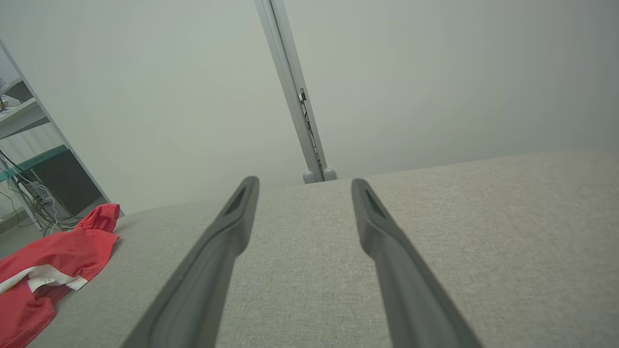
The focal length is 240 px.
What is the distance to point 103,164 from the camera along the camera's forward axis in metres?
0.98

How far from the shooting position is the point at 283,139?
0.76 m

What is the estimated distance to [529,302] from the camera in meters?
0.18

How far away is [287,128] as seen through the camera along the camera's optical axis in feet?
2.41

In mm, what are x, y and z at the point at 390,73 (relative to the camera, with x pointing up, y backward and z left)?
(254, -602, -207)

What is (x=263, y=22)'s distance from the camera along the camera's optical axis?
1.968 ft

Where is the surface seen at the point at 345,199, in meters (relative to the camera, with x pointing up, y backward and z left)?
(-0.042, -0.383, -0.057)

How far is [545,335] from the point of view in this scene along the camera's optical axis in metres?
0.16

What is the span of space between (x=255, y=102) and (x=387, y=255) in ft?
2.33

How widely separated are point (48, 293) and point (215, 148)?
56.0cm

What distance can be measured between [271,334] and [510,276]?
0.22 meters

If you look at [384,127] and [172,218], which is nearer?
[172,218]

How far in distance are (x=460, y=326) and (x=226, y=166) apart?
2.869 ft

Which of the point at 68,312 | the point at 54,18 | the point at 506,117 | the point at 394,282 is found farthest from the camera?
the point at 54,18

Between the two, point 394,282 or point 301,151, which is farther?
point 301,151

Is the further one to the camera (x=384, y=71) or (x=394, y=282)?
(x=384, y=71)

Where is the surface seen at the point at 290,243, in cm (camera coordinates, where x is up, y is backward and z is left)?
(-9.4, -31.7, 2.5)

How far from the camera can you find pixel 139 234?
480 millimetres

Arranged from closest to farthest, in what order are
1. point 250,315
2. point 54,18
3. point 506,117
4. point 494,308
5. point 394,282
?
point 394,282
point 494,308
point 250,315
point 506,117
point 54,18

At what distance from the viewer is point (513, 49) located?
519 mm

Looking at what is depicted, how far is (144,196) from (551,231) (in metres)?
1.26

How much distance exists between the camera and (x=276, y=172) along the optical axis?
0.83 m

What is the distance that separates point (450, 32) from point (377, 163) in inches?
14.72
